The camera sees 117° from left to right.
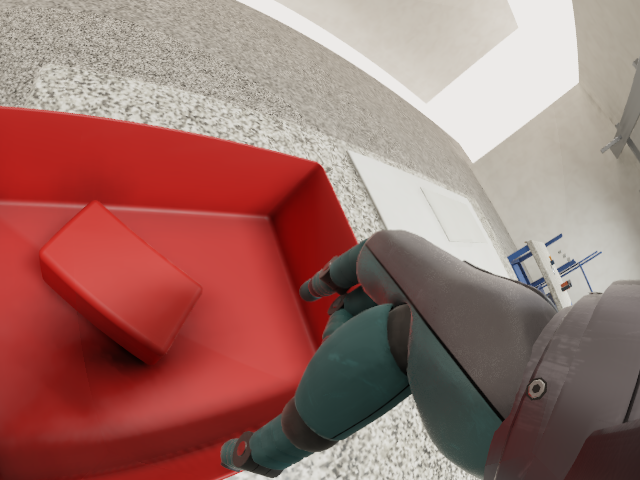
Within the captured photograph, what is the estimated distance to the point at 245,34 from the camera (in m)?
2.907

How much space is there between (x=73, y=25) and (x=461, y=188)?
242.89 inches

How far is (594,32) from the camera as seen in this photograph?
125.92 inches

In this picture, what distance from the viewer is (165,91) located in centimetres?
39.4

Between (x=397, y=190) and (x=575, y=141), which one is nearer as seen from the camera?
(x=397, y=190)

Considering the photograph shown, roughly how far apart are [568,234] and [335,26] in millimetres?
7439

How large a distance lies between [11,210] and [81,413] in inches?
7.23

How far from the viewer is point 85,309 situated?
18.0 centimetres

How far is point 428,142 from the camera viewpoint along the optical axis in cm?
573.5

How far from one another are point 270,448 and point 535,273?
28.560 feet

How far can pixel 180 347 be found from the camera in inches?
9.56

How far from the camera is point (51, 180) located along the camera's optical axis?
0.639 ft

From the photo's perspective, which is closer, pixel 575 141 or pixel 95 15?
pixel 95 15

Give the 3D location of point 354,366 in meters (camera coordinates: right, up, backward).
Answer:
(0.009, -0.034, -0.078)

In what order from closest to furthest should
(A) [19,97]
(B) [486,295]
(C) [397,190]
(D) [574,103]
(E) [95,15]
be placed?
(B) [486,295] → (C) [397,190] → (A) [19,97] → (E) [95,15] → (D) [574,103]

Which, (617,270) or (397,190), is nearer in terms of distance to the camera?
(397,190)

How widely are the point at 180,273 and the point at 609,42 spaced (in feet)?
22.105

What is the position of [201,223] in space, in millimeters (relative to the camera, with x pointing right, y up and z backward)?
(-129, 18, -326)

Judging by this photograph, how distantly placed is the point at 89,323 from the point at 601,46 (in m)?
7.211

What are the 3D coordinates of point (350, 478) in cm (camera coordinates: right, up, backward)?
(3.3, -25.9, -27.2)

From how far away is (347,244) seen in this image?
31.2 cm

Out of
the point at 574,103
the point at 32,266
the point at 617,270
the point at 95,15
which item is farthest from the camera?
the point at 574,103

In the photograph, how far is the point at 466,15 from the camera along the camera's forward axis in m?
6.211
